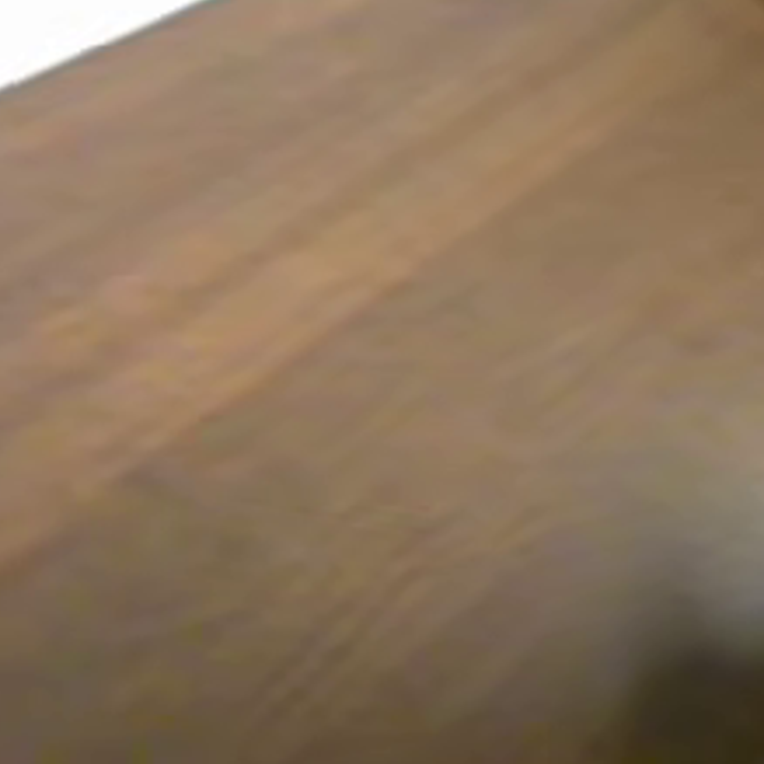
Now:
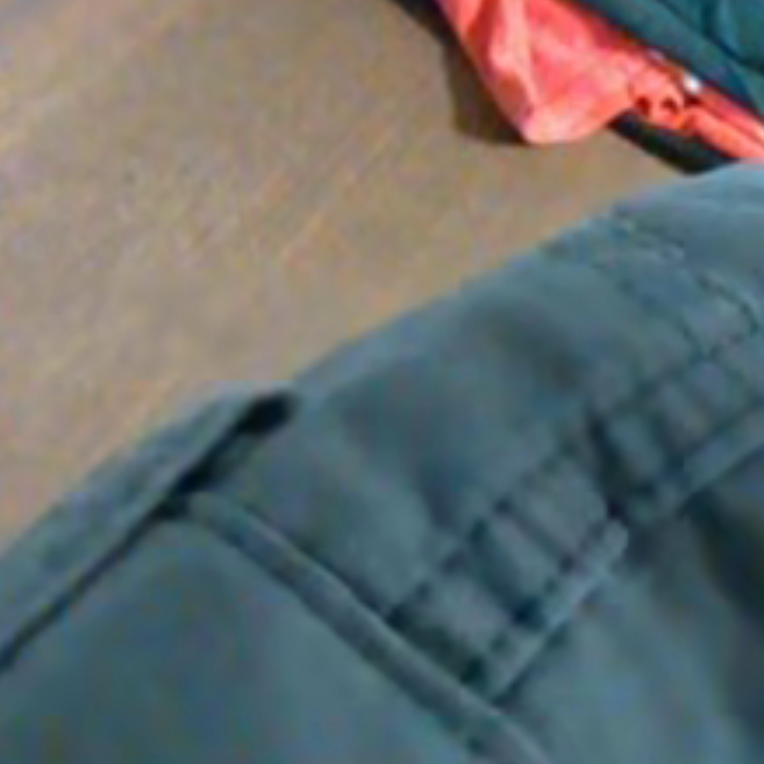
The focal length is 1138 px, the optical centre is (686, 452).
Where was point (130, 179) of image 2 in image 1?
[634, 206]
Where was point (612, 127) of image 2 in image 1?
out of view
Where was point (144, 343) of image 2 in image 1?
[631, 340]
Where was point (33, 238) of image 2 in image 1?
[559, 243]
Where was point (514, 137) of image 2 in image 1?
out of view
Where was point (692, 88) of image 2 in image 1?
out of view
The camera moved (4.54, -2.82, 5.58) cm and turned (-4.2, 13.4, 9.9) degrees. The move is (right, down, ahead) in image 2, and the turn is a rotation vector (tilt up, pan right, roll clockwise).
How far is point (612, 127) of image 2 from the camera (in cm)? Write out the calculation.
Match in image 1: out of view, so can't triangulate
Estimated depth ≈ 54.4 cm
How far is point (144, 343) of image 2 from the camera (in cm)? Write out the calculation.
Match in image 1: (631, 340)
Lens distortion: small
Corrected for the turn = (631, 340) rotated by (4.2, -13.4, -9.9) degrees = (328, 284)
Shift in x = 328 - 144 = 184 px
Pixels from centre = 328 - 686 = -358 px
Depth = (focal length · move right - pixels from centre · move ahead) / shift = (1138 · 4.54 - (-358) · 5.58) / 184 = (5166.52 - (-1997.64)) / 184 = 7164.16 / 184 = 38.9 cm
